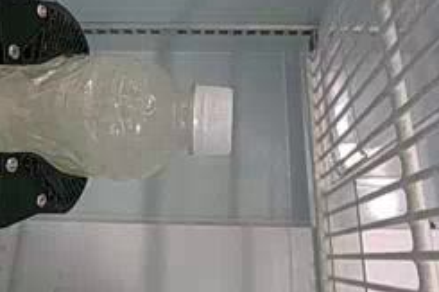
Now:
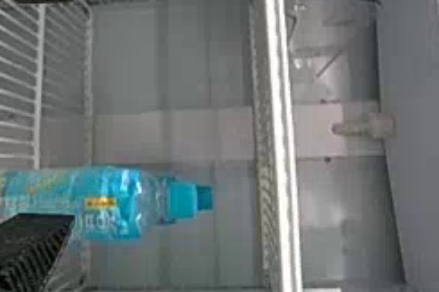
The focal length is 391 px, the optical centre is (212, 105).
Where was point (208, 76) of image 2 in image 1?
[233, 164]
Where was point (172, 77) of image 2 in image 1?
[172, 162]
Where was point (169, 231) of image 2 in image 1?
out of view
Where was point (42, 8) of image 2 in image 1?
out of view
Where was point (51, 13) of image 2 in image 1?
out of view
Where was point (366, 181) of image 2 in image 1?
out of view
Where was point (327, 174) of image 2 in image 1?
out of view
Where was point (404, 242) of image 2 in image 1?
out of view
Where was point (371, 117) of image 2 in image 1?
out of view
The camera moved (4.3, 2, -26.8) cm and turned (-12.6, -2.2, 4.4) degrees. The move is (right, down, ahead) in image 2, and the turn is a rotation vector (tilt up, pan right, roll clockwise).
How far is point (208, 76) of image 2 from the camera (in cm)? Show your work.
Same point in image 1: (233, 164)
Lens distortion: small
Corrected for the turn = (233, 164) rotated by (12.6, 2.2, -4.4) degrees = (249, 75)
Parallax in x = 249 - 208 = 41 px
Pixels from centre = 249 - 212 = 37 px
Depth = (focal length × move right - pixels from centre × move ahead) / parallax = (391 × 4.3 - 37 × (-26.8)) / 41 = (1681.3 - (-991.6)) / 41 = 2672.9 / 41 = 65.2 cm
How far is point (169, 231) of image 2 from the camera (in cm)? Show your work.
Same point in image 1: out of view, so can't triangulate
Estimated depth ≈ 61.4 cm
